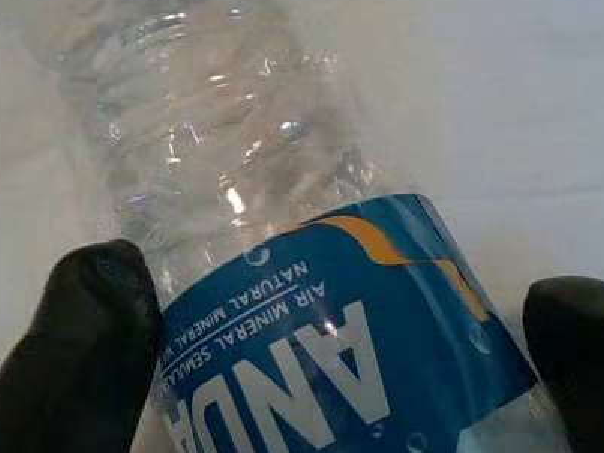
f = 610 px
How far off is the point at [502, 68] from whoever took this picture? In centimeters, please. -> 13.8 cm
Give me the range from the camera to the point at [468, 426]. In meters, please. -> 0.079 m
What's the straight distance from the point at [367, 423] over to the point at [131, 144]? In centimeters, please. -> 7.0 cm
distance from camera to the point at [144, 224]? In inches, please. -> 4.3 in
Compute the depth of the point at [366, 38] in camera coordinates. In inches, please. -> 5.5 in
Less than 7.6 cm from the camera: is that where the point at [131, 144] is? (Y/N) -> N
